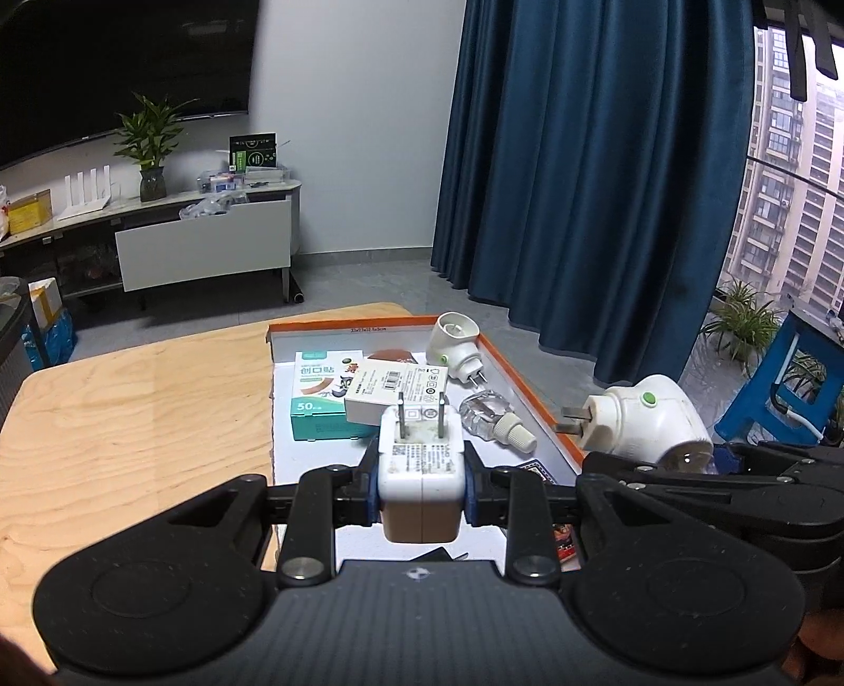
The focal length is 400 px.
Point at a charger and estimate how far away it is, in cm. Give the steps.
Position in the image: (420, 441)
Opposite edges: (378, 469), (464, 468)
Apparent size = sqrt((464 - 378)^2 + (469 - 468)^2) = 86 px
Physical size: about 2.7 cm
Depth = focal length * physical size / apparent size = 400 * 2.7 / 86 = 12.6 cm
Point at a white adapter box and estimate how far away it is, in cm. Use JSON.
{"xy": [379, 382], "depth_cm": 31.5}
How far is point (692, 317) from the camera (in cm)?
79.0
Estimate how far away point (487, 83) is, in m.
1.25
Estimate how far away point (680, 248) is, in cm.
81.4
